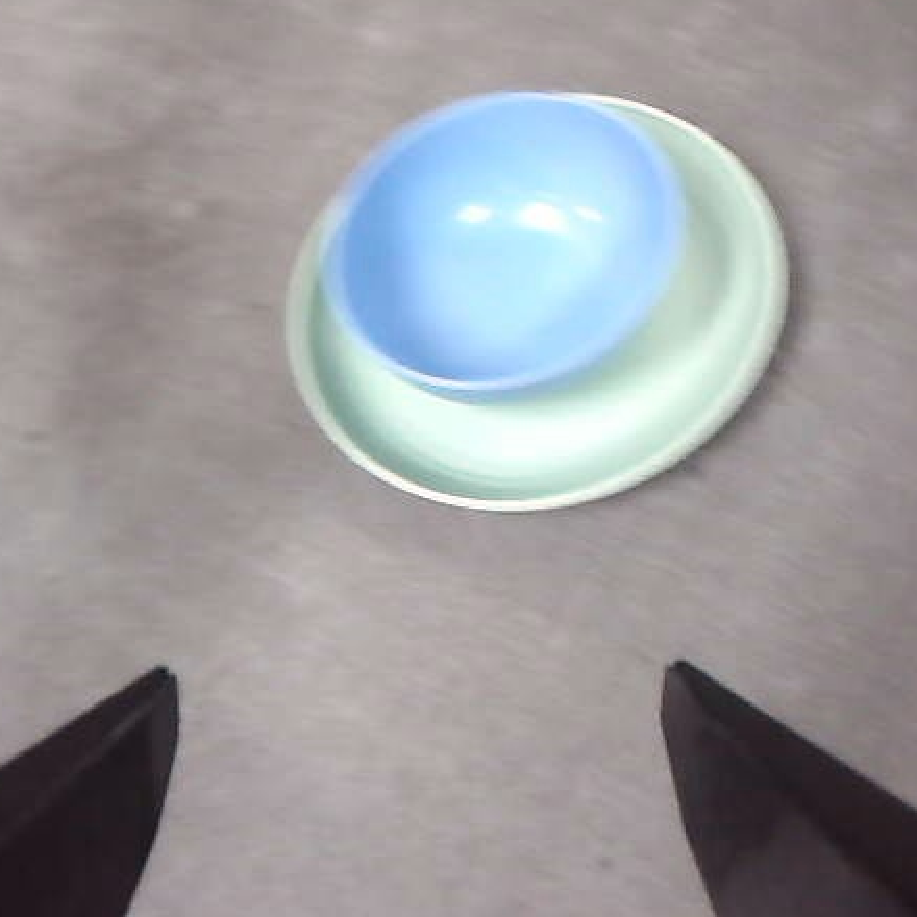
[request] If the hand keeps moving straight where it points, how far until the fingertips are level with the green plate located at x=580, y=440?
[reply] 25.8 centimeters
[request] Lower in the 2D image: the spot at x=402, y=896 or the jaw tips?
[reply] The spot at x=402, y=896
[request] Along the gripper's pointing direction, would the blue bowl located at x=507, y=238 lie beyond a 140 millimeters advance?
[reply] Yes
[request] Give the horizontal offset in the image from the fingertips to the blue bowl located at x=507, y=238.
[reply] Right by 4.1 centimeters
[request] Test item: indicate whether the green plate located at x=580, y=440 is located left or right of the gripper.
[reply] Right
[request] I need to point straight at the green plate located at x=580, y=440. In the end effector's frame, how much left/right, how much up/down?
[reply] Right by 6.6 centimeters, down by 5.6 centimeters
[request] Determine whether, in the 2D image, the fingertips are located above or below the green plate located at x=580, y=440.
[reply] Below
